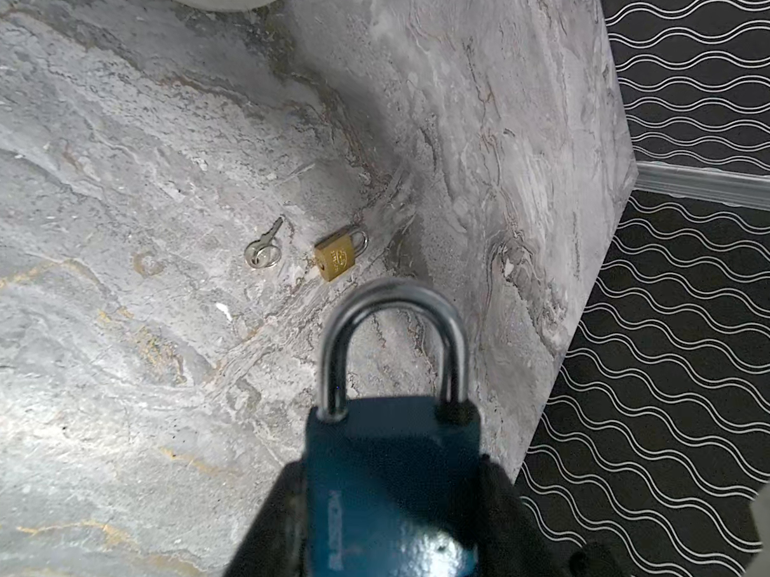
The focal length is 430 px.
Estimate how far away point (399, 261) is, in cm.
34.9
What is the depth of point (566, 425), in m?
0.692
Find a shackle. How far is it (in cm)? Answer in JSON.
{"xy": [392, 292], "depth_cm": 8.7}
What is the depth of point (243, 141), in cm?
23.5
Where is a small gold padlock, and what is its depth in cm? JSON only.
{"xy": [337, 252], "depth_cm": 28.7}
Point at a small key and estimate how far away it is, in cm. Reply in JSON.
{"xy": [261, 252], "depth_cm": 25.8}
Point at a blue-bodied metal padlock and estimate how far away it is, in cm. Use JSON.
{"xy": [392, 451], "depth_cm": 8.5}
